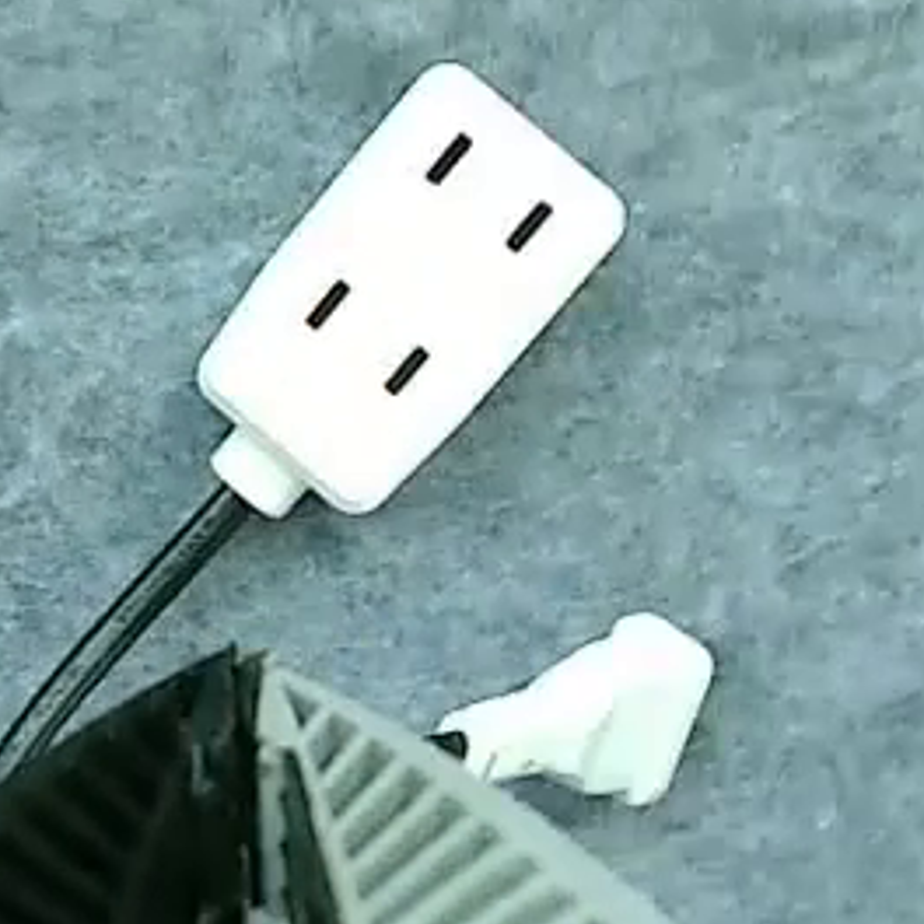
Query: If the image is covered over from the top downward, is the white outlet socket hidden before the white plug? Return JSON.
Result: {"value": "yes"}
Query: To check whether a tray fits between them, you run a ruler from the white plug toward the white outlet socket. Which way in the picture does it point, right or left? Return JSON.
Result: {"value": "left"}
Query: Which side of the white outlet socket, right or left in the image, would need padding to protect it from a sideways knock against the white plug? Return JSON.
Result: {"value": "right"}
Query: If you rotated this photo by 180 degrees, would the white outlet socket be the lower of the two, compared with the white plug? Return JSON.
Result: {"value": "yes"}
